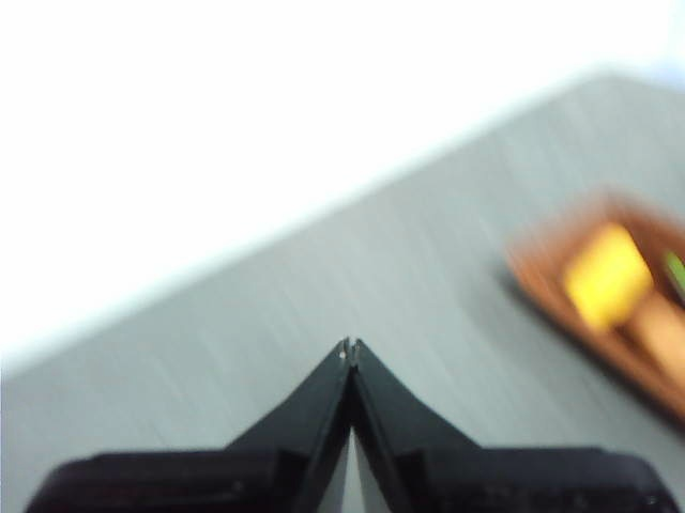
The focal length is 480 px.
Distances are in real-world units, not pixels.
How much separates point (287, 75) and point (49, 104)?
30.4 centimetres

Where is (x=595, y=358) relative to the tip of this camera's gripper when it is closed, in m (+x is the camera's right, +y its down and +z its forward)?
(0.263, 0.082, 0.391)

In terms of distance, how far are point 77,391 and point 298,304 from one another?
303 mm

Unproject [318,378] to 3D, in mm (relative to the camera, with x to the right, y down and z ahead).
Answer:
(-7, 26, 105)

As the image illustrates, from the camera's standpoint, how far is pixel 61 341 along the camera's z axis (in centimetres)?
71.4

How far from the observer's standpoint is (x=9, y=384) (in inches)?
26.31

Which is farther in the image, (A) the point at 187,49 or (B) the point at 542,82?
(B) the point at 542,82

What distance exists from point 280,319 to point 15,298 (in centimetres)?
36.5

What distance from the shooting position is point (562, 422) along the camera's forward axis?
479 mm

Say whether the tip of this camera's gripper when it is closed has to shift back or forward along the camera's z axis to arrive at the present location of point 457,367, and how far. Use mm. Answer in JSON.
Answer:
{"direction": "forward", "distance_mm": 418}

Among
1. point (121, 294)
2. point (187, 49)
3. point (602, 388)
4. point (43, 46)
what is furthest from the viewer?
point (121, 294)

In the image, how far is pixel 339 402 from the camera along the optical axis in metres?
0.105

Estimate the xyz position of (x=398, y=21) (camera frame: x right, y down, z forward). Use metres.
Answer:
(0.074, -0.361, 0.748)

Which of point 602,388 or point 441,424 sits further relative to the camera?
point 602,388

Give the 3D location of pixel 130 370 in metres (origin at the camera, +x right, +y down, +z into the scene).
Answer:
(-0.290, 0.149, 0.643)

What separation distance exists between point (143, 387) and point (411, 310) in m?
0.353

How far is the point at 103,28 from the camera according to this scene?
0.561 meters

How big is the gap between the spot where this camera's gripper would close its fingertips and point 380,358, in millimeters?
460

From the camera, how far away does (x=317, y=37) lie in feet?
2.288

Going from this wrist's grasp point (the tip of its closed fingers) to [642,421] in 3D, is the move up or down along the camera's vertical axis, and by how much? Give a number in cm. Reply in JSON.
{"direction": "down", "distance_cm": 13.0}

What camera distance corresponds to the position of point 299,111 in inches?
29.26

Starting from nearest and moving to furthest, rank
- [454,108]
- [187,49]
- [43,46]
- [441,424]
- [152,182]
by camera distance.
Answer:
[441,424] → [43,46] → [187,49] → [152,182] → [454,108]

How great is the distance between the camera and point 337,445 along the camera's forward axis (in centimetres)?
10.7

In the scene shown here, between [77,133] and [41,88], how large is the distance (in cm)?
6.3

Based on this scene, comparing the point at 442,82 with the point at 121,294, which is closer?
the point at 121,294

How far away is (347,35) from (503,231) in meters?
0.368

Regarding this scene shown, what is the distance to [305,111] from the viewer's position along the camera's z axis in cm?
74.9
